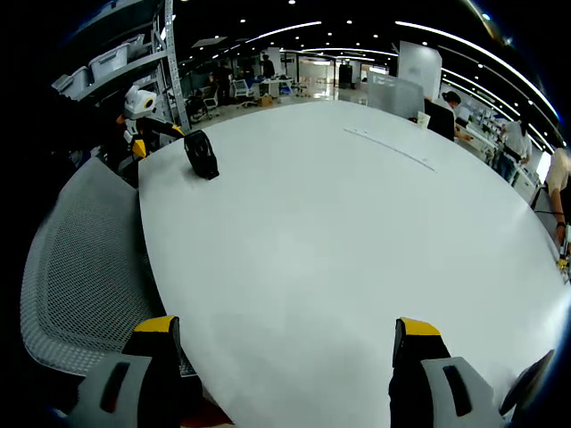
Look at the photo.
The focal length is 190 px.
measured depth of the spot at (212, 135): 20.1in
camera depth of the spot at (161, 122): 14.1in
farther item, the spot at (318, 329) vs the spot at (361, 94): the spot at (361, 94)
range to the spot at (216, 316): 6.4in
the spot at (276, 262)/the spot at (233, 100) closer to camera: the spot at (276, 262)
